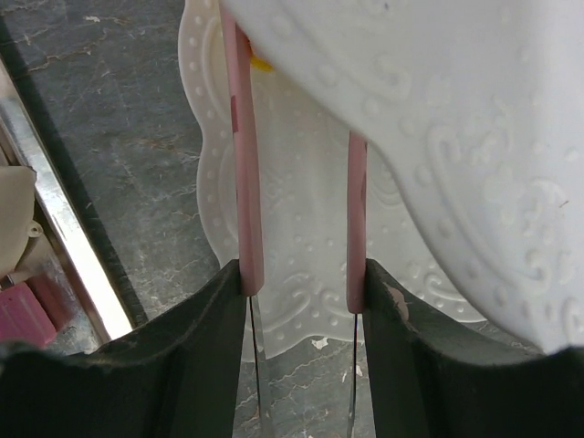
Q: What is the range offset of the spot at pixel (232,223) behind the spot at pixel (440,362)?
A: ~120 millimeters.
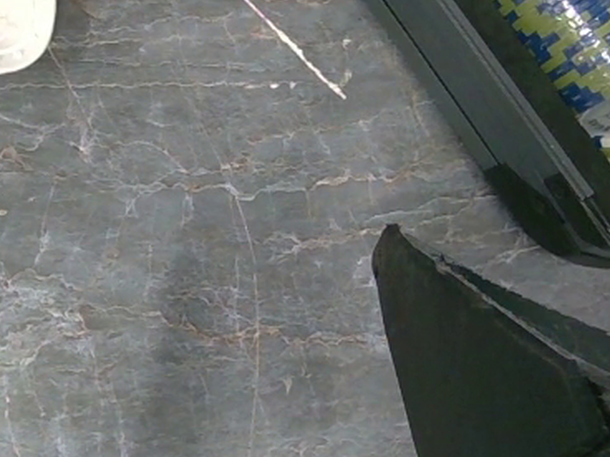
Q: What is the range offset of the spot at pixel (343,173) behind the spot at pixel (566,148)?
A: ~40 millimeters.
